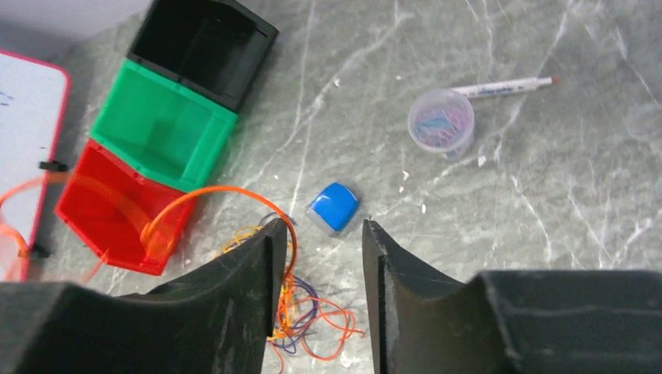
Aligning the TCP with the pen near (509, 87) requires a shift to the right.
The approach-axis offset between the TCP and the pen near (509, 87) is 8.3 inches.
